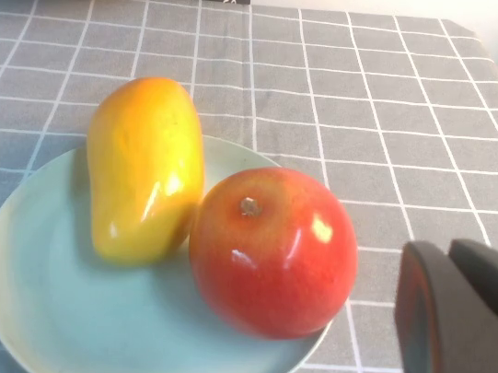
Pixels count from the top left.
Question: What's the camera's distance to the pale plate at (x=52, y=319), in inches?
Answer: I'd estimate 11 in.

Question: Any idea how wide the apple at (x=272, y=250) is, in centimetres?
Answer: The apple at (x=272, y=250): about 8 cm.

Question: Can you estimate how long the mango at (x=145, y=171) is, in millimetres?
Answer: Looks like 106 mm.

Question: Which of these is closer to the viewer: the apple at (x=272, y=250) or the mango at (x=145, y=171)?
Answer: The apple.

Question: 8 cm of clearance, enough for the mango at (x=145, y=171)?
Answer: Yes.

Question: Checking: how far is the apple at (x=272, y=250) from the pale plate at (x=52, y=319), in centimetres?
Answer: That's roughly 12 cm.

